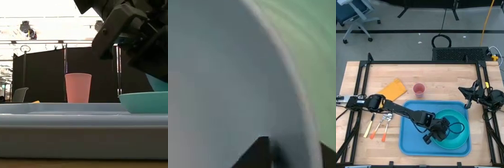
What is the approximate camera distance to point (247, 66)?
0.10 meters

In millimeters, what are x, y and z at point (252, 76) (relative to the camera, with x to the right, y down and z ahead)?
(0, -3, 104)

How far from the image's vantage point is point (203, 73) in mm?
121

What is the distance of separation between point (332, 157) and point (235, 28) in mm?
51

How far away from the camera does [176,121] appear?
0.415ft

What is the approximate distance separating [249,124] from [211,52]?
3.1 cm

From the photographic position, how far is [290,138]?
0.282 ft

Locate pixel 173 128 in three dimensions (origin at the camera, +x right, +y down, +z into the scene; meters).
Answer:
(-0.033, 0.019, 0.126)

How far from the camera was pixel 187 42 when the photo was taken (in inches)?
4.67

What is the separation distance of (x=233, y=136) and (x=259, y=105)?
0.02 meters

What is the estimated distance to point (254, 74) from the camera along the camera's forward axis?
10.2cm

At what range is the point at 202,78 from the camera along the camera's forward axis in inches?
4.80

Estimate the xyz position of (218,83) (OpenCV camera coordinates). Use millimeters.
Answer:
(-13, 0, 118)

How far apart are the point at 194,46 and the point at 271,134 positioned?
4.8 cm

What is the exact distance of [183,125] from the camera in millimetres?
126

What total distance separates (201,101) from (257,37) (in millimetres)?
46

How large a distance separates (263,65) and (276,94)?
0.01 metres

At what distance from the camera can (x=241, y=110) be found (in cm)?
11.3
